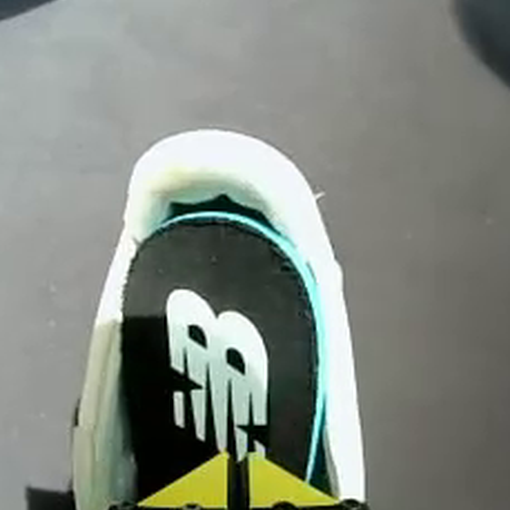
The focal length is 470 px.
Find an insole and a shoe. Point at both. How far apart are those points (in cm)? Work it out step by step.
Insole: pixel (217, 303), depth ~ 12.3 cm
Shoe: pixel (223, 352), depth ~ 12.7 cm
Difference in the image plane ~ 1.4 cm
Depth difference = 12.7 - 12.3 = 0.4 cm
Straight-line distance = sqrt(difference in the image plane**2 + depth difference**2) = sqrt(1.4**2 + 0.4**2) = 1.5 cm
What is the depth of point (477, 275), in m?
0.219
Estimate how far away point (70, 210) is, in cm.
22.9
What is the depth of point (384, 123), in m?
0.240
